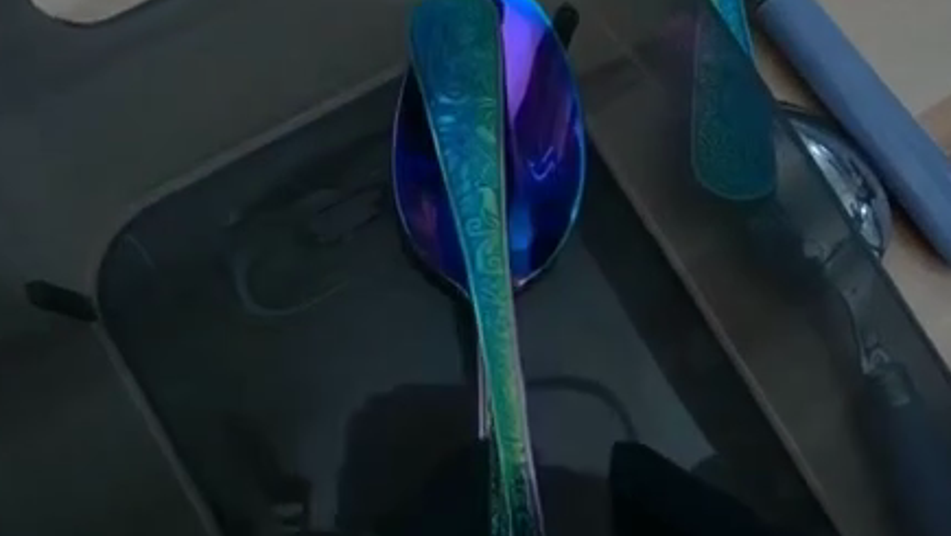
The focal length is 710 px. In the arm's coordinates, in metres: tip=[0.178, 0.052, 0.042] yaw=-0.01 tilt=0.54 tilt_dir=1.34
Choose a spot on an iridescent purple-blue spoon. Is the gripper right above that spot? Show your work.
Iridescent purple-blue spoon: pixel (490, 195)
Spot straight below the gripper: (516, 478)
Error right in the image ~ -0.010 m
Error up in the image ~ 0.048 m
Image right, in the arm's axes = (cos(yaw), sin(yaw)) = (cos(-0.01), sin(-0.01)) = (1.000, -0.010)
Image up, in the arm's axes = (-sin(yaw), cos(yaw)) = (0.010, 1.000)
Move = error right * image right + error up * image up = -0.010 * (1.000, -0.010) + 0.048 * (0.010, 1.000) = (-0.010, 0.048) m
Goal = tip + move = (0.178, 0.052) + (-0.010, 0.048) = (0.168, 0.100) m
Distance to move = sqrt((-0.010)**2 + 0.048**2) = 0.049 m
Lined up (within 0.02 m)? 0.049 >= 0.02, so no
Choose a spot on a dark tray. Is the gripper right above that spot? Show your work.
Dark tray: pixel (230, 370)
Spot straight below the gripper: (516, 478)
Error right in the image ~ -0.061 m
Error up in the image ~ 0.022 m
Image right, in the arm's axes = (cos(yaw), sin(yaw)) = (cos(-0.01), sin(-0.01)) = (1.000, -0.010)
Image up, in the arm's axes = (-sin(yaw), cos(yaw)) = (0.010, 1.000)
Move = error right * image right + error up * image up = -0.061 * (1.000, -0.010) + 0.022 * (0.010, 1.000) = (-0.061, 0.023) m
Goal = tip + move = (0.178, 0.052) + (-0.061, 0.023) = (0.117, 0.075) m
Distance to move = sqrt((-0.061)**2 + 0.023**2) = 0.065 m
Lined up (within 0.02 m)? 0.065 >= 0.02, so no
